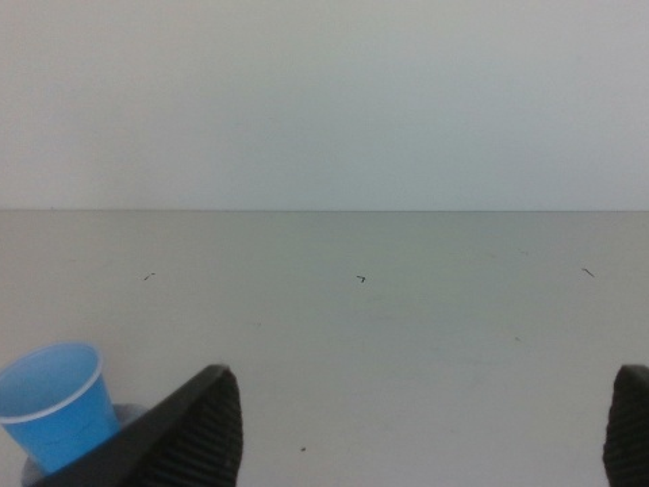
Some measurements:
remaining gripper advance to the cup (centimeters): 24.7
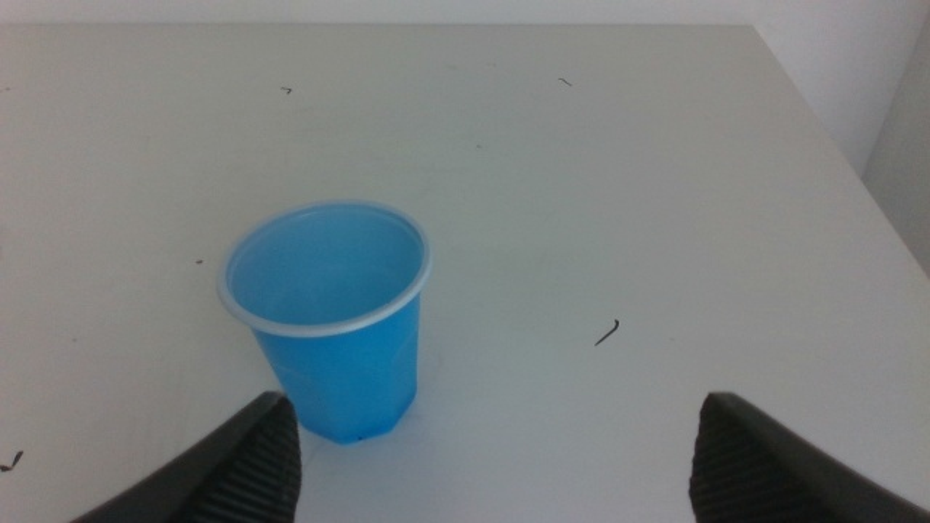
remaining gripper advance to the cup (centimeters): 14.7
